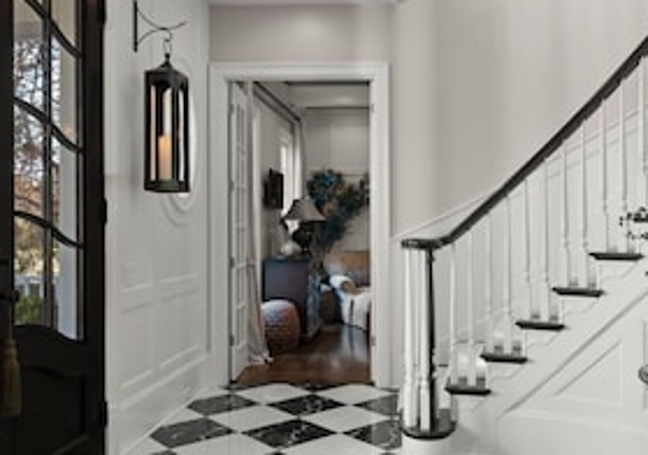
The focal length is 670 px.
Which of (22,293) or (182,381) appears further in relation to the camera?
(182,381)

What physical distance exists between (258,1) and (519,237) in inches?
93.1

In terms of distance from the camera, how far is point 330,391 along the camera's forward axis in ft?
14.8

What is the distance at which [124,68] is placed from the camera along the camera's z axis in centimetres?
355

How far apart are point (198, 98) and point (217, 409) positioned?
6.63 ft

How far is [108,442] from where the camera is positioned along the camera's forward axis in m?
3.32

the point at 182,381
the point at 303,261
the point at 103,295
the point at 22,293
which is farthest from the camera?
the point at 303,261

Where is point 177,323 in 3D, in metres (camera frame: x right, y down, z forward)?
(-0.86, 0.58, 4.20)

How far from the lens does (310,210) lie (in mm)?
7591

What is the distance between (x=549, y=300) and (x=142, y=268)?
7.01 feet

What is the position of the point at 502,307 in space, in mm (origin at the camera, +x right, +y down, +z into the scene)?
(1121, 497, 4081)

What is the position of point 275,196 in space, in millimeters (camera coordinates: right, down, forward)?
(-481, -330, 7193)

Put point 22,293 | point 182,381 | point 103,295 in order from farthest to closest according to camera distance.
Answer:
point 182,381, point 103,295, point 22,293

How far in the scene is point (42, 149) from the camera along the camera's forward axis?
291cm

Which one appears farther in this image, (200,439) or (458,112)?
(458,112)

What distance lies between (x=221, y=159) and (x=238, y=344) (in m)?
1.37

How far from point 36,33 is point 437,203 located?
2665 mm

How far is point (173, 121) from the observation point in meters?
3.67

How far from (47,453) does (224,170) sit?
7.88 ft

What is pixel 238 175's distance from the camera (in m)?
5.08

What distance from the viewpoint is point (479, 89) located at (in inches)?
179

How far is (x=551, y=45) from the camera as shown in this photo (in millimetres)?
4399

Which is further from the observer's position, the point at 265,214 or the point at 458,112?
the point at 265,214
